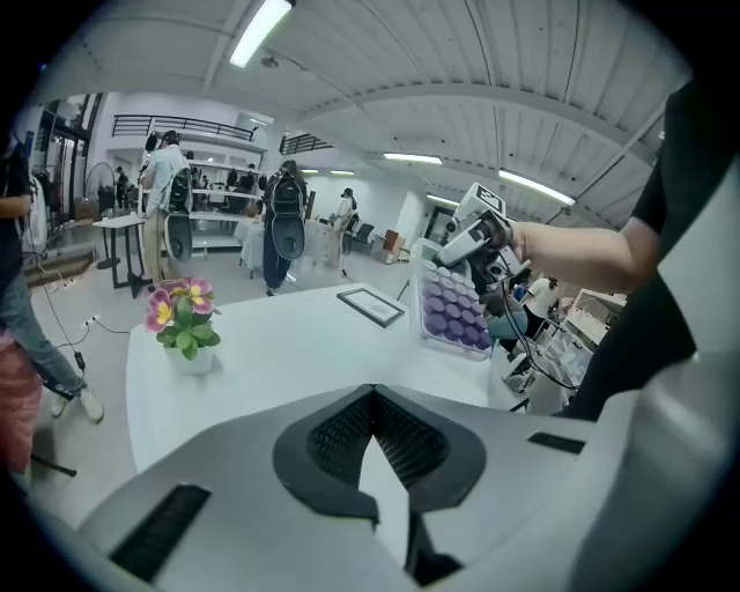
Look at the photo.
Operator: For pixel (419, 200) and pixel (415, 147), which is farther from the camera?
Robot: pixel (419, 200)
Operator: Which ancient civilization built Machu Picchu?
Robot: The Inca civilization built Machu Picchu.
Operator: delta depth pixel (487, 162) vs pixel (287, 382) in meters?
Robot: roughly 2.25 m
Operator: the depth at the spot at pixel (453, 312) in meters?
Robot: roughly 0.16 m
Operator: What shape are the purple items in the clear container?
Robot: Round, like short cylinders
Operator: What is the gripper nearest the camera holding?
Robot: Nothing
Operator: What's the spatial distance between the spot at pixel (453, 312) and pixel (487, 162) in meters?
Robot: roughly 4.17 m
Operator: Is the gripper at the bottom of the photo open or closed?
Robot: The gripper looks partly open, with its tips close together and a gap between its jaws.
